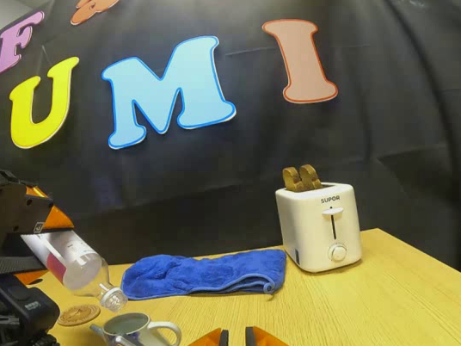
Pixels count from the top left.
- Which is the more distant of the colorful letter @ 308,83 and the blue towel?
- the colorful letter
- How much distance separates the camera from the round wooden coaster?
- about 41.2 cm
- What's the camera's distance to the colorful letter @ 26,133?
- about 66.5 cm
